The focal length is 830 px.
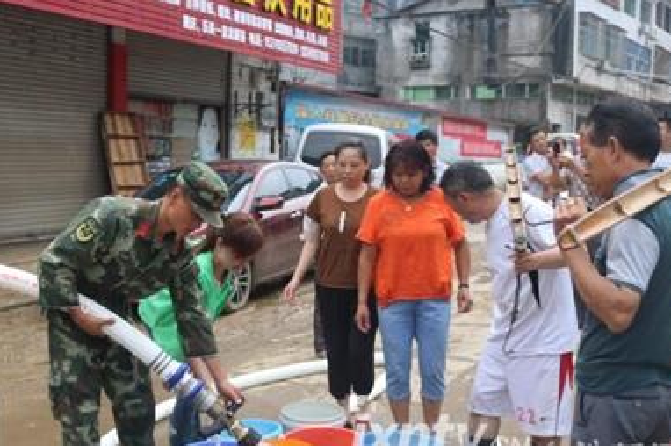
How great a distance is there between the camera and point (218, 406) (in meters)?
3.29

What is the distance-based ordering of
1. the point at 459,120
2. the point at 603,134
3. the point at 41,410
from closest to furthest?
the point at 603,134 → the point at 41,410 → the point at 459,120

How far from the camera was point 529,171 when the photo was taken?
10.3m

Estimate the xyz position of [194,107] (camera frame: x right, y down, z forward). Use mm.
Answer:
(-2662, -2161, 15627)

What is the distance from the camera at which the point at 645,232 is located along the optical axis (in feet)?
8.13

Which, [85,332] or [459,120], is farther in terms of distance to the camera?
[459,120]

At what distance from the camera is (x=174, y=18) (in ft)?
42.0

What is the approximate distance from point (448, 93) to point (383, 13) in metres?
5.22

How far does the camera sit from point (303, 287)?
415 inches

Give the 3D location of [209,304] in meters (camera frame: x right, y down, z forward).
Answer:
(-0.64, 0.41, 4.17)

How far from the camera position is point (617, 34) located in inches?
1659

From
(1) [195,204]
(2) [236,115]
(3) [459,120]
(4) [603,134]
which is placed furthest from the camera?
(3) [459,120]

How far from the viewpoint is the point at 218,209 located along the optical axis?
3366 millimetres

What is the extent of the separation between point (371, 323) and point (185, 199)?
178cm

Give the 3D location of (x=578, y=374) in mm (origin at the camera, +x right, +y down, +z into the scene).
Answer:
(780, 491, 2732)

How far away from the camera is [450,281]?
4.40 m

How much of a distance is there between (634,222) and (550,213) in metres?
1.37

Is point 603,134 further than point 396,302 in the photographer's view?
No

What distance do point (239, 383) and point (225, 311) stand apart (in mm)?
3079

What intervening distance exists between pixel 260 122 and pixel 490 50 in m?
23.5

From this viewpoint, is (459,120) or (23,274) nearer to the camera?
(23,274)

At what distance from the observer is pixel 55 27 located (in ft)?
41.0

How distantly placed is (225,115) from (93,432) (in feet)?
43.3
